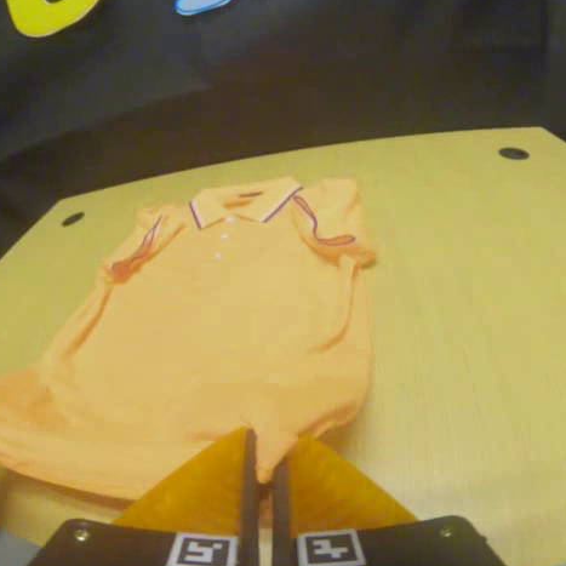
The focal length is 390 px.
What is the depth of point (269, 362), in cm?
32.4
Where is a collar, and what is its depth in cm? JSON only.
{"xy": [245, 200], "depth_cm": 57.3}
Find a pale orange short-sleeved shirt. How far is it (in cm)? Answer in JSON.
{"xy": [213, 343], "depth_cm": 35.9}
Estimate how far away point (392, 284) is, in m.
0.372
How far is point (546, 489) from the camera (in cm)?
16.4
